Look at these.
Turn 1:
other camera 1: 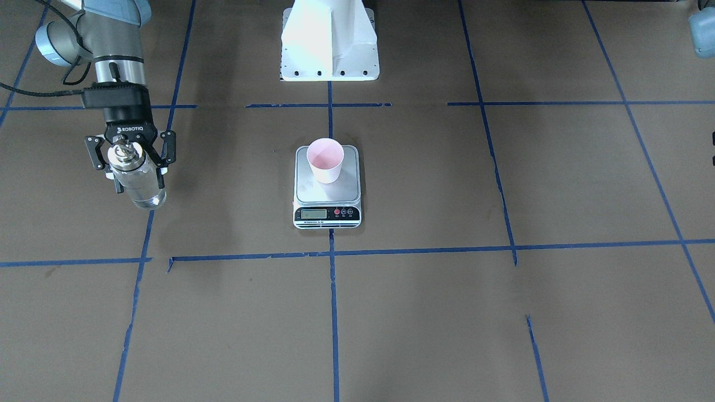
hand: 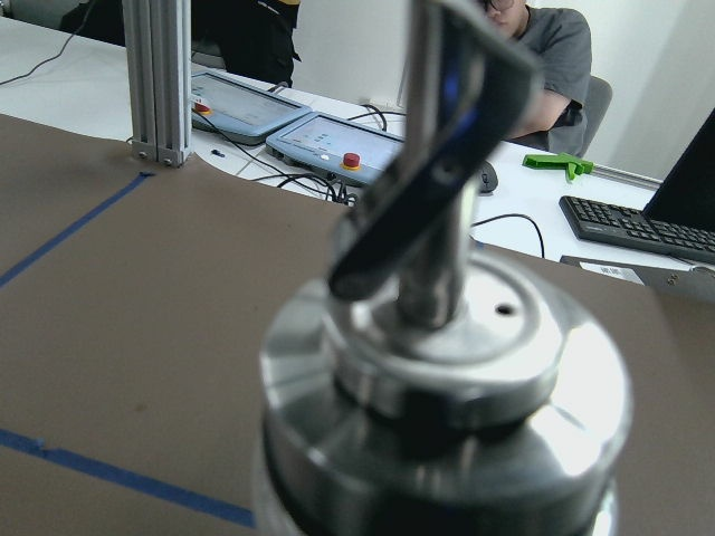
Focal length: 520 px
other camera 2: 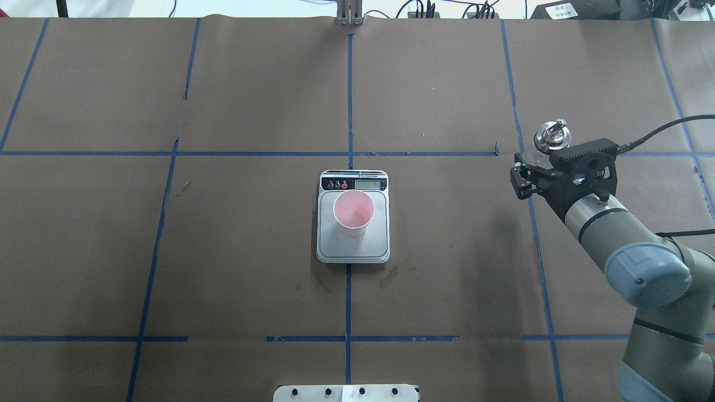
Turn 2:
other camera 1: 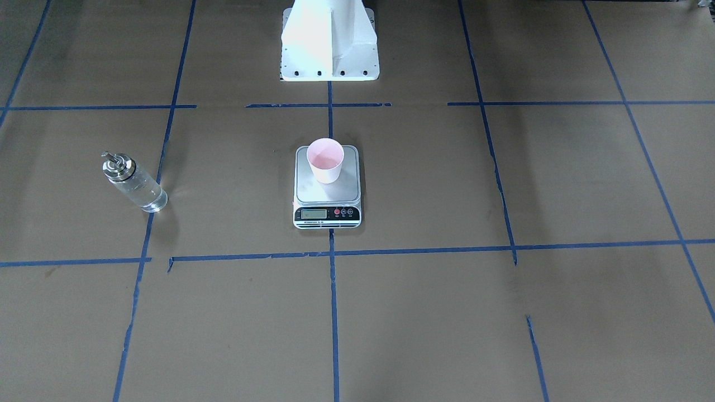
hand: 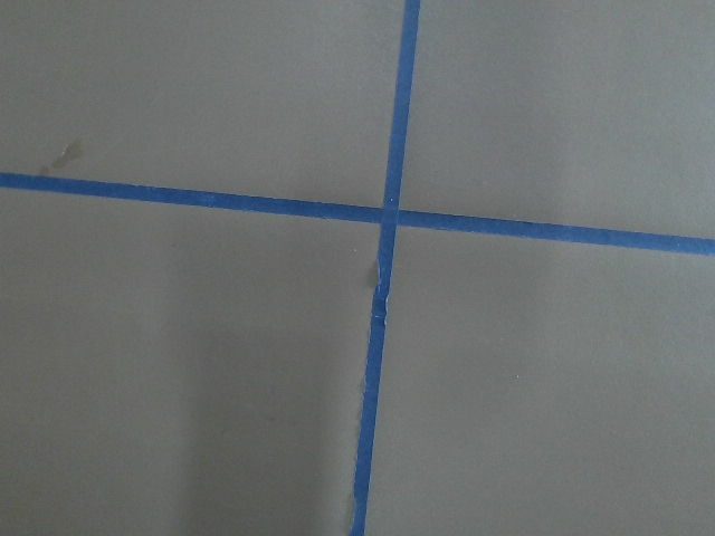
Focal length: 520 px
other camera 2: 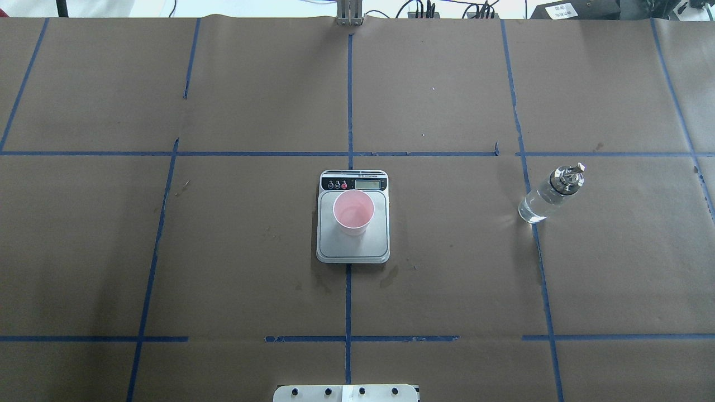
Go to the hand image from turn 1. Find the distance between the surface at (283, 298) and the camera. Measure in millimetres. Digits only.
476
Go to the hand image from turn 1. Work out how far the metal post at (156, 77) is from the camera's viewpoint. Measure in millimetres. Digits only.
569
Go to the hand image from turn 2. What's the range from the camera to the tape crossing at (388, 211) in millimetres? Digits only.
336
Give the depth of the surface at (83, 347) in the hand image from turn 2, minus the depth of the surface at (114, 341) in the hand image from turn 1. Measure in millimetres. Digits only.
-55
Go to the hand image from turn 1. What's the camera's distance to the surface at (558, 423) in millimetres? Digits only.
127
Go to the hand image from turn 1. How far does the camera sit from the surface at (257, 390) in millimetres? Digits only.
386
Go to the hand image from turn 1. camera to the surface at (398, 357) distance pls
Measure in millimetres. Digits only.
128
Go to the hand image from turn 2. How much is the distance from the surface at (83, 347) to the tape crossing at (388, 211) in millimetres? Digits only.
222
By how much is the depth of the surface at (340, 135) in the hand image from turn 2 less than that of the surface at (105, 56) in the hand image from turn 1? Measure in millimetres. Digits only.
885
